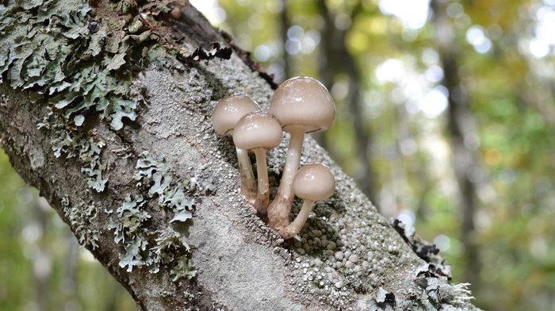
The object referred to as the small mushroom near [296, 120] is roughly 6.5 cm long.
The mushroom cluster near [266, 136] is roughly 4.0 cm across.
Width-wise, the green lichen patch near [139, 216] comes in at 3.2 cm.
